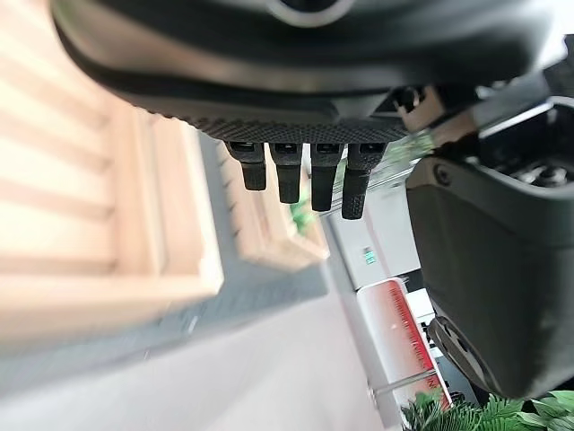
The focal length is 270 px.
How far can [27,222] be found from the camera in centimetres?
26.3

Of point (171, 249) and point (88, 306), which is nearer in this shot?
point (88, 306)

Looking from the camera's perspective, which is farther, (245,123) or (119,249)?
(119,249)

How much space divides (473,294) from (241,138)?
0.08 metres

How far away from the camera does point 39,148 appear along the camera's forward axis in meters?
0.31

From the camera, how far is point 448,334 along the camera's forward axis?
0.307 ft

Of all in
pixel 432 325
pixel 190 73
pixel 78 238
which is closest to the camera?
pixel 190 73

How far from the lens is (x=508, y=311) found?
7.1cm

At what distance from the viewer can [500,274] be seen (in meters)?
0.07

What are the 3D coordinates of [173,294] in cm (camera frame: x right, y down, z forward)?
(-11.3, 6.2, 24.0)

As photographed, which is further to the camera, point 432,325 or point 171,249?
point 171,249

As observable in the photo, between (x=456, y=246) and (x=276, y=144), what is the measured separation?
0.07m

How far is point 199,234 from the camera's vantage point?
0.31 meters

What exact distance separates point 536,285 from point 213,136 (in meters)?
0.10

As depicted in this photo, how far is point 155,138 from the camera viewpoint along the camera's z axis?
14.43 inches

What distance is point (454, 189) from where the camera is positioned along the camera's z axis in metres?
0.07

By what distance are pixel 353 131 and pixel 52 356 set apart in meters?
0.32

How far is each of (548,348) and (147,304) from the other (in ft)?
0.82

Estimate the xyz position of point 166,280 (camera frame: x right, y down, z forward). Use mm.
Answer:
(-123, 51, 249)

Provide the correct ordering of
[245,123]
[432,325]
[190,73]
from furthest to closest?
[432,325]
[245,123]
[190,73]

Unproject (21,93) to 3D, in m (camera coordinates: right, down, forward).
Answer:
(-0.327, -0.152, 0.311)

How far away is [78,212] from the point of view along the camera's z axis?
31.6 cm
